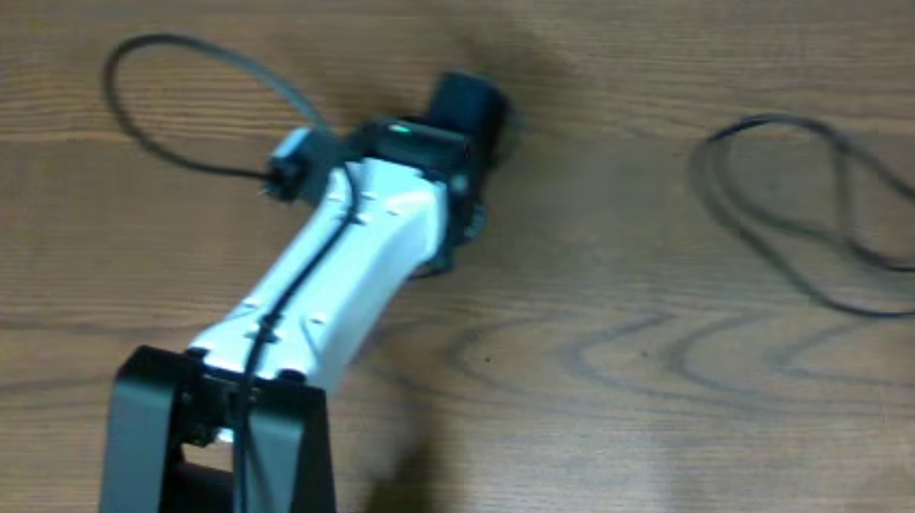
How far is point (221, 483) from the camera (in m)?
0.469
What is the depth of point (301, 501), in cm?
44.0
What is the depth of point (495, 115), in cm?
71.5
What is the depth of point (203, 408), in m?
0.471
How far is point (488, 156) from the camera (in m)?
0.709
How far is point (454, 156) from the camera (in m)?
0.602
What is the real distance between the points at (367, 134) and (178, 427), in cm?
20.9
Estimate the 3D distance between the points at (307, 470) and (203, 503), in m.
0.060
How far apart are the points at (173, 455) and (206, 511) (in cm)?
4.3
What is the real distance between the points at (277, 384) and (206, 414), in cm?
5.8
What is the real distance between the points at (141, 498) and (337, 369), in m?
0.104
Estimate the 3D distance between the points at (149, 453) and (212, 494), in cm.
3.9
